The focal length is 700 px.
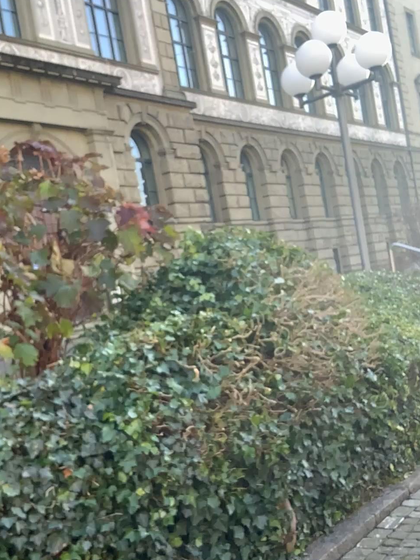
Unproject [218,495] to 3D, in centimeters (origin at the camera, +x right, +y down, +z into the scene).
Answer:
(4, 106, 341)

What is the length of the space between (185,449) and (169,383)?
0.33 m

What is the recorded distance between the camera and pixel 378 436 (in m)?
4.82

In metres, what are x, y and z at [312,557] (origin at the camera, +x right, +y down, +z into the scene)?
(0.57, 1.54, 3.81)

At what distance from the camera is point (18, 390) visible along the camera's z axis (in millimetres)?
3005

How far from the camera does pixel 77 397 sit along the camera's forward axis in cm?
310

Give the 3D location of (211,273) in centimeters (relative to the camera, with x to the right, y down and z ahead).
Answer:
(1, -4, 454)

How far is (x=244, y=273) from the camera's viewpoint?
4440 millimetres

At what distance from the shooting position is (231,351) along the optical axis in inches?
148

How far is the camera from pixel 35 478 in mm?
2703

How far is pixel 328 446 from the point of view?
419 centimetres

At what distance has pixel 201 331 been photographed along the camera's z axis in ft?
12.1

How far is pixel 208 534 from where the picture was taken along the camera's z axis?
3.36 m
